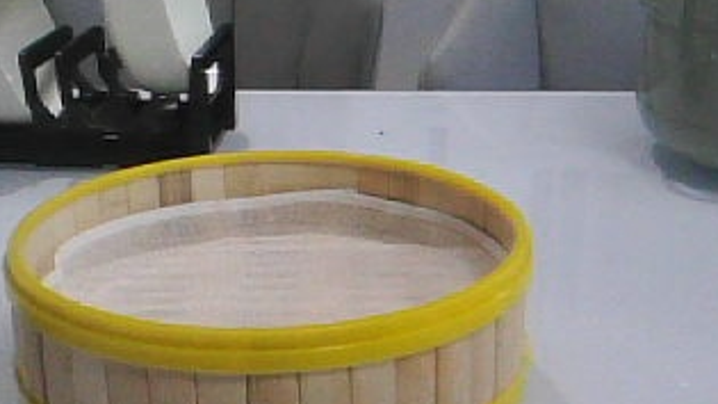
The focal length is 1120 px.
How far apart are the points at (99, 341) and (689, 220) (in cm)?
41.9
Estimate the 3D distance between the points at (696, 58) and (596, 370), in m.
0.285
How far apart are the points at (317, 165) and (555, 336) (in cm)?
14.8
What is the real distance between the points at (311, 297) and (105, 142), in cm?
31.4
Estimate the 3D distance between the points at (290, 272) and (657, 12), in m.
0.333
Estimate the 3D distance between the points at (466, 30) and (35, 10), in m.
0.402
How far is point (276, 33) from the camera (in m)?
1.553
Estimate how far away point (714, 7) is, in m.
0.681
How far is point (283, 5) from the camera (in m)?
1.536
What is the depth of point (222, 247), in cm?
55.8
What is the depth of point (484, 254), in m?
0.516
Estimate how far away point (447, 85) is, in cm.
102.0
